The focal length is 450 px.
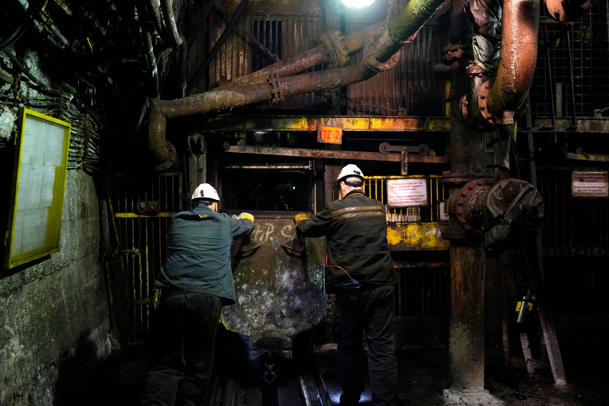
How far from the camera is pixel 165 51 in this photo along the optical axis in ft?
16.5

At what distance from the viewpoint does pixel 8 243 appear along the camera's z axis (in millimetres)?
3497

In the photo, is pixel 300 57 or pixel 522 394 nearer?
pixel 522 394

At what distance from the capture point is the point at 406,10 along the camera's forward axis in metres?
3.95

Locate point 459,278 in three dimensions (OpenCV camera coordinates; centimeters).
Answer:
(171, 83, 493)

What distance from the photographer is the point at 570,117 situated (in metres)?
6.45

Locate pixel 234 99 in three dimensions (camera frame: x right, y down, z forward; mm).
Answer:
(-871, -1297, 5602)

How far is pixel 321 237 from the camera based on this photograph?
5.75 metres

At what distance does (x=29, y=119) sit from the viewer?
3.49 metres

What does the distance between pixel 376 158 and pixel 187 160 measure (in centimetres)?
275

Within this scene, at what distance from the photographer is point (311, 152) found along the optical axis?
6444 mm

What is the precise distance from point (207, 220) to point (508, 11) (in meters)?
3.48

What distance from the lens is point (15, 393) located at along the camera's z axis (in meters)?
3.78

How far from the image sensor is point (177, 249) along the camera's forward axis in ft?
15.1

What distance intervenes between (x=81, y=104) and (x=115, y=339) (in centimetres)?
336

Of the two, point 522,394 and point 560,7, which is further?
point 522,394

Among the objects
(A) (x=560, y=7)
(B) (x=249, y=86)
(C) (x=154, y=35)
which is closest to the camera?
(A) (x=560, y=7)

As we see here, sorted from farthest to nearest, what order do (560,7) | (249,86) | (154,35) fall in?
(249,86) > (154,35) > (560,7)

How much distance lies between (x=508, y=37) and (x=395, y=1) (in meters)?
1.27

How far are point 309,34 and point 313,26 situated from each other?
0.48 ft

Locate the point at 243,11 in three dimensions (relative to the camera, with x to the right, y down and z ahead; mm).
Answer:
(-888, -2793, 6518)

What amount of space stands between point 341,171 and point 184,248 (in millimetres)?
2541

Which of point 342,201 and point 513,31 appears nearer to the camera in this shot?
point 513,31
